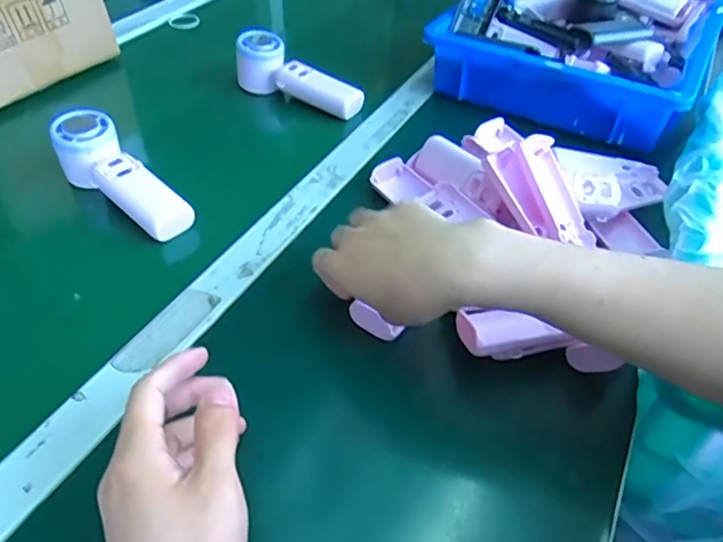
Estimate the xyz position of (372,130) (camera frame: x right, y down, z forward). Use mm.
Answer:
(12, -156, 630)

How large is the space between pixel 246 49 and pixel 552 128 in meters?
0.364

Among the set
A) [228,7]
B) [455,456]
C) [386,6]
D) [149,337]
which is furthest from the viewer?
[386,6]

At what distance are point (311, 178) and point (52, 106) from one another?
15.25 inches

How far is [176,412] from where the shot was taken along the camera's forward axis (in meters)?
0.338

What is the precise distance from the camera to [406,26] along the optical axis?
1.717 metres

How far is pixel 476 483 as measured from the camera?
1.502ft

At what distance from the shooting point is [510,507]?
1.473 feet

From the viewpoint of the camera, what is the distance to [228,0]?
926 mm

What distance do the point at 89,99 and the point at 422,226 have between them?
0.600 metres

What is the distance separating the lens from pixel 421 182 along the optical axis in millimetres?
546

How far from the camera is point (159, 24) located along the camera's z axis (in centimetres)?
83.8

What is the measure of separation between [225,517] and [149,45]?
0.724 meters

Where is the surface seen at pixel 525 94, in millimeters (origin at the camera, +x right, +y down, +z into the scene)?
(181, -194, 624)

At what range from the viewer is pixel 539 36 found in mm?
644

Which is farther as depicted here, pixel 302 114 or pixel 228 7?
pixel 228 7

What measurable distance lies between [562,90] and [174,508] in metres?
0.542

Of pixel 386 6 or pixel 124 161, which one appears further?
pixel 386 6

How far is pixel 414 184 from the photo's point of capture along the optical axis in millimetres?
550

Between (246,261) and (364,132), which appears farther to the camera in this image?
(364,132)

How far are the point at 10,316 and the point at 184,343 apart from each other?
42.8cm

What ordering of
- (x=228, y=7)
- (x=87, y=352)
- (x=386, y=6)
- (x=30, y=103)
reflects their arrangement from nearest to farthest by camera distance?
1. (x=30, y=103)
2. (x=87, y=352)
3. (x=228, y=7)
4. (x=386, y=6)

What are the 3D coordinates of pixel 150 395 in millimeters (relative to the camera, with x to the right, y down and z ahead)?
(-113, 67, 304)
